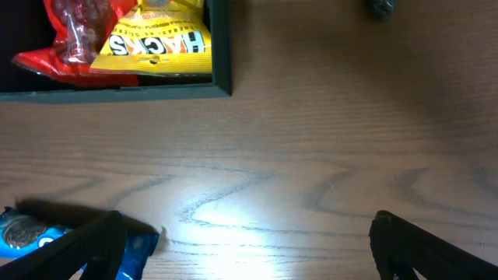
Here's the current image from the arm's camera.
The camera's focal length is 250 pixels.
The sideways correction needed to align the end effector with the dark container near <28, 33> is 0.21 meters left.
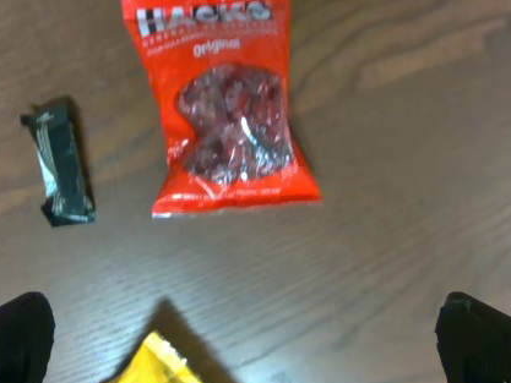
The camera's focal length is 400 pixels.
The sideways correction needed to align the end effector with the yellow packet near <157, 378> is 0.06 meters left.
